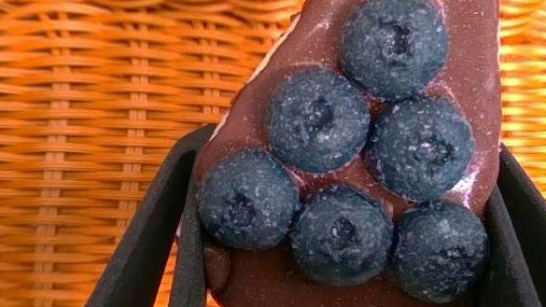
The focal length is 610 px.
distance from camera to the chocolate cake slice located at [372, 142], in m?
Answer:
It's about 0.091 m away.
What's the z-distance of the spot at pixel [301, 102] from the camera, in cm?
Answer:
Estimated at 8.8 cm.
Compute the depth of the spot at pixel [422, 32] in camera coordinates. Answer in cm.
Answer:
About 8.5 cm from the camera.
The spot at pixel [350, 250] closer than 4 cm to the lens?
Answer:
No.
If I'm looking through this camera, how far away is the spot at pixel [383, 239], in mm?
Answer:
The depth is 90 mm.
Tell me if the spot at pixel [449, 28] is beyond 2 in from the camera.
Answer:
Yes.
